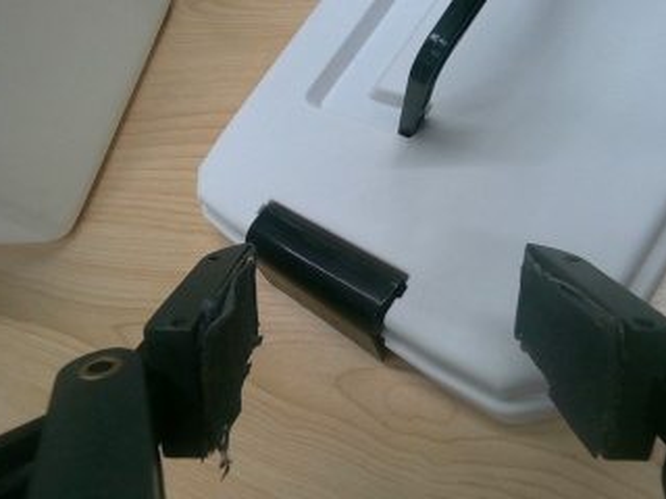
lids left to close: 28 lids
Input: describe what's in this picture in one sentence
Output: A gripper's dark jaws are open over a white plastic lid with a black handle and a black clip on its edge, resting on a wood-grain table next to another pale plastic piece.
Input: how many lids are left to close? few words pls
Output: 28 lids left
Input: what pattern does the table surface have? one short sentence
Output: It has a light brown wood grain pattern.
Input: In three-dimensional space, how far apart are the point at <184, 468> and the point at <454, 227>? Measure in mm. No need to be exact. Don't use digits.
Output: one hundred forty-two millimetres
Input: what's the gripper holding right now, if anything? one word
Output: Nothing
